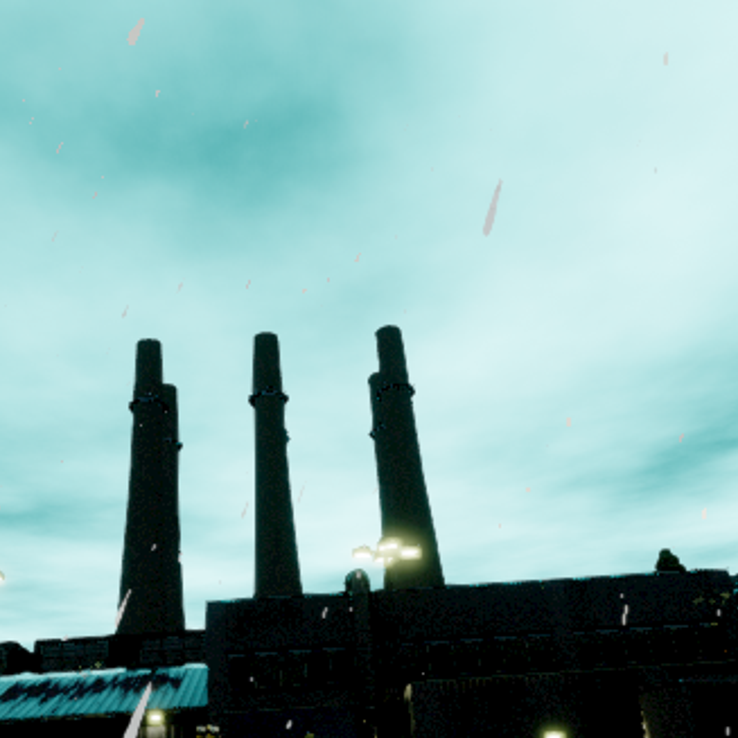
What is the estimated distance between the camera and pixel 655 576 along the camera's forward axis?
35014 millimetres

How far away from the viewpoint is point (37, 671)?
128ft

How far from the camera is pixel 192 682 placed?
3473cm

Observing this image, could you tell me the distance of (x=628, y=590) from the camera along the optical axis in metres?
34.6

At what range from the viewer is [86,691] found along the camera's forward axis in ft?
111

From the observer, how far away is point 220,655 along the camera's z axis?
3101 cm

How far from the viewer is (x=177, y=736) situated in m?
35.5

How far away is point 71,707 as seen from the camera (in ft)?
103

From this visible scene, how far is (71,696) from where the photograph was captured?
33064 mm
